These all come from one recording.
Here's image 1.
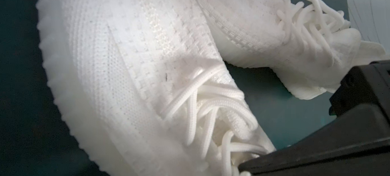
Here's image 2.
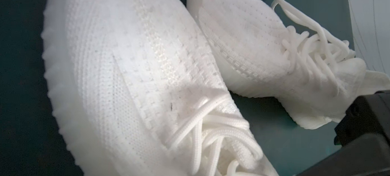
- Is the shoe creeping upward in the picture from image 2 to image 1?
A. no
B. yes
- B. yes
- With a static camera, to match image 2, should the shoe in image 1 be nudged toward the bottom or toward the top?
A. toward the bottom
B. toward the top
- A. toward the bottom
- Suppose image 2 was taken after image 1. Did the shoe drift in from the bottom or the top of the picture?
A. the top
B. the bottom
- A. the top
